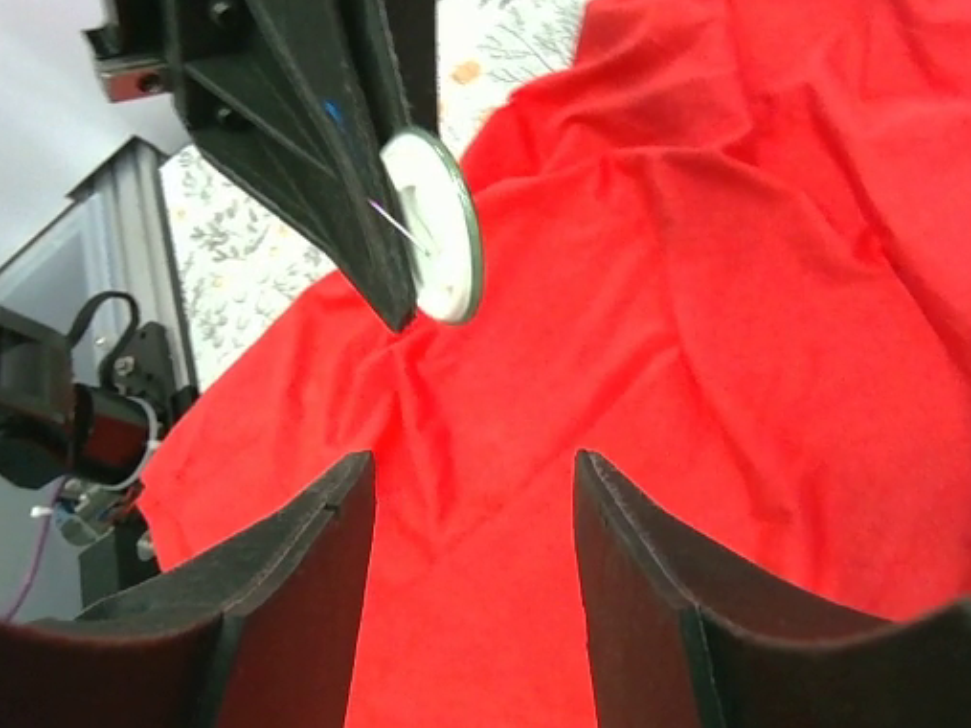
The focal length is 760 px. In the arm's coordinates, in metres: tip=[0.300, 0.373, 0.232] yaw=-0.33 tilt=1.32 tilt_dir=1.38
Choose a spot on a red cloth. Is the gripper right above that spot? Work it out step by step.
Red cloth: at (788, 227)
Going straight down, the gripper lands at: (712, 590)
Error right in the picture ~ 0.056 m
Error up in the picture ~ 0.157 m
Picture right, in the arm's axes = (cos(yaw), sin(yaw)) = (cos(-0.33), sin(-0.33)) = (0.946, -0.324)
Picture up, in the arm's axes = (-sin(yaw), cos(yaw)) = (0.324, 0.946)
Move = error right * picture right + error up * picture up = 0.056 * (0.946, -0.324) + 0.157 * (0.324, 0.946) = (0.104, 0.130) m
Goal = tip + move = (0.300, 0.373) + (0.104, 0.130) = (0.404, 0.503) m
Length of the move = sqrt(0.104**2 + 0.130**2) = 0.166 m
Lined up (within 0.02 m)? 0.166 >= 0.02, so no
